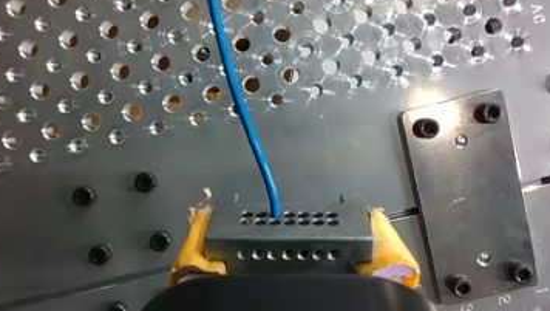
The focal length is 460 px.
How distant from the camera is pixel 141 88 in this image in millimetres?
229

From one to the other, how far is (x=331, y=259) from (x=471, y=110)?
14.7 centimetres

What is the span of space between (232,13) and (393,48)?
8.0 centimetres

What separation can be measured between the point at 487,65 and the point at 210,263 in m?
0.18

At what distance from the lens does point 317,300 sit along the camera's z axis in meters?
0.08

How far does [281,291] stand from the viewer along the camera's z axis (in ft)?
0.26

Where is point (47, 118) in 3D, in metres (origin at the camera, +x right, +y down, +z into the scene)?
(-0.111, -0.018, 0.229)

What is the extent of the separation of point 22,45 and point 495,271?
10.08 inches

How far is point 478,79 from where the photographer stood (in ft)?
0.75

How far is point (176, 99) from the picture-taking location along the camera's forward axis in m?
0.23

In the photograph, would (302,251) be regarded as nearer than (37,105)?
Yes

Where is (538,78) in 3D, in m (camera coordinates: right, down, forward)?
(0.129, -0.038, 0.228)

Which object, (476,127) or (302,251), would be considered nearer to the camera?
(302,251)

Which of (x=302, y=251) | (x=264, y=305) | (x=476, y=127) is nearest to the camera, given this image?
(x=264, y=305)

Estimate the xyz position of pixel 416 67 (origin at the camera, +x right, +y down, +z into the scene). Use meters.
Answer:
(0.069, -0.043, 0.227)

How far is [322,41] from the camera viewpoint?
22.6 centimetres

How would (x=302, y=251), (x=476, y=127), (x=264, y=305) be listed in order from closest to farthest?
(x=264, y=305) < (x=302, y=251) < (x=476, y=127)

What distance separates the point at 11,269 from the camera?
235 mm

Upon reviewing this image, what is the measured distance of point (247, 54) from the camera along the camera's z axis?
8.93 inches

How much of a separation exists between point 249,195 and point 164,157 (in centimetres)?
4.6

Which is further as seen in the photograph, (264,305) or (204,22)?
(204,22)

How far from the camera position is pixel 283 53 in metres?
0.23

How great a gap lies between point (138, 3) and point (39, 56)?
0.177 ft
